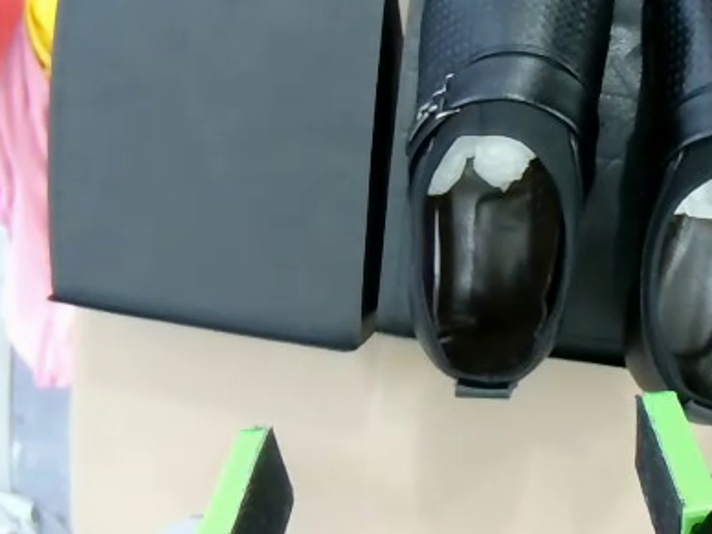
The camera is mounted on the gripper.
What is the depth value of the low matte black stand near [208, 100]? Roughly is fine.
about 360 millimeters

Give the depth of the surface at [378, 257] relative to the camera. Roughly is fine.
about 367 millimeters

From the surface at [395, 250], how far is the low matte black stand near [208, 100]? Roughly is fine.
about 134 millimeters

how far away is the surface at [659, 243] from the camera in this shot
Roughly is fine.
about 238 millimeters

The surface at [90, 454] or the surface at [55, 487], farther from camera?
the surface at [55, 487]

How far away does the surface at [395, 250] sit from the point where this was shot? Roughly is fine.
about 354 millimeters

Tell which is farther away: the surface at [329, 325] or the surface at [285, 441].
the surface at [285, 441]

